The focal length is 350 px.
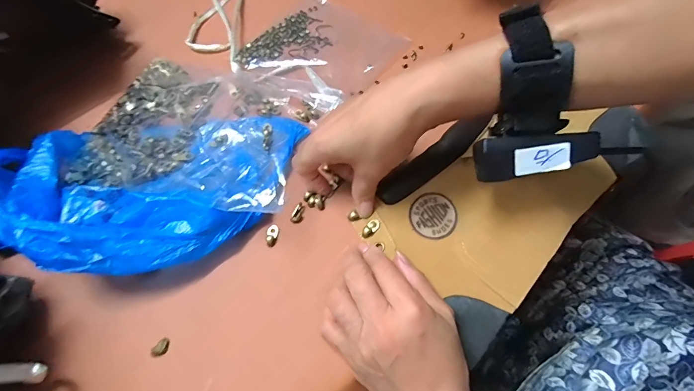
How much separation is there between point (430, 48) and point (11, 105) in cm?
51.9

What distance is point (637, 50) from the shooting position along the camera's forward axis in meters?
0.175

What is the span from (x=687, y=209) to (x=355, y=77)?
76.5 cm

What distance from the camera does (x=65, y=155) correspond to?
0.328m

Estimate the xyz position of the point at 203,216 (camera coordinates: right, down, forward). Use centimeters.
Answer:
(-11.2, 1.6, 27.7)

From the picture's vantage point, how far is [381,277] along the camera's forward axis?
0.249 m

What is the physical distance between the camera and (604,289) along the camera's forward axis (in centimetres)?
39.7

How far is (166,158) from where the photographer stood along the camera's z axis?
346 mm

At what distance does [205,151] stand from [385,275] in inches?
8.61

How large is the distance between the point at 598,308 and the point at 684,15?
0.326 meters

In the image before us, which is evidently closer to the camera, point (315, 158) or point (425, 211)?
point (315, 158)

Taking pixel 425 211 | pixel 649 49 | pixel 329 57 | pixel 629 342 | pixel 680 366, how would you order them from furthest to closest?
1. pixel 329 57
2. pixel 425 211
3. pixel 629 342
4. pixel 680 366
5. pixel 649 49

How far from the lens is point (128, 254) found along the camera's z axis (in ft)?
0.863

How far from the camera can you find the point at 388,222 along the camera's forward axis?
301mm

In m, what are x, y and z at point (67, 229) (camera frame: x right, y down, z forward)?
(-0.200, 0.024, 0.254)

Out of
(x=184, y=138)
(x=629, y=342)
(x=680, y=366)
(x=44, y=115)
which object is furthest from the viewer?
(x=44, y=115)

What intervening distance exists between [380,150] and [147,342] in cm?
22.8

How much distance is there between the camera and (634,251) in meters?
0.414

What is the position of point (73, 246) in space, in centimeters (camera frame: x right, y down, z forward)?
(-19.3, 3.6, 25.0)

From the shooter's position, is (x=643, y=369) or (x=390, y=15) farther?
(x=390, y=15)

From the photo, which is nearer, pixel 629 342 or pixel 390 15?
pixel 629 342

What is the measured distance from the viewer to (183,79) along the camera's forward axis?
0.397 metres

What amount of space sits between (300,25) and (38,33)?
326 millimetres
